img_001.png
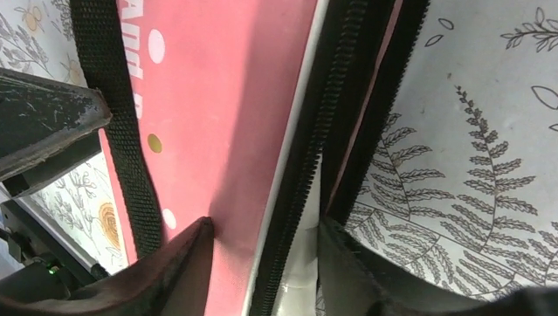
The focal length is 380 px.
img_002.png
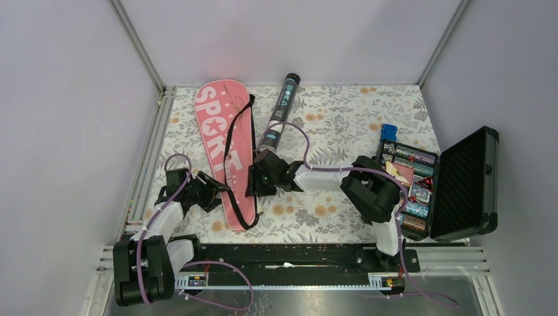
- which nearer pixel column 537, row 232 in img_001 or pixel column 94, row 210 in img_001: Pixel column 537, row 232 in img_001.
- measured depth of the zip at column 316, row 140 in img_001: 11.0cm.
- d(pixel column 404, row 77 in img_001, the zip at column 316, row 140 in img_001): 3.8cm.
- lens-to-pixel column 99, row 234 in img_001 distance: 27.5cm.
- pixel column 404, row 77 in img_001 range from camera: 12.4cm.
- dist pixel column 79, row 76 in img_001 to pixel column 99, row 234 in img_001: 11.9cm.
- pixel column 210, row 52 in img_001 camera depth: 12.0cm.
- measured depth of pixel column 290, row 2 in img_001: 9.8cm.
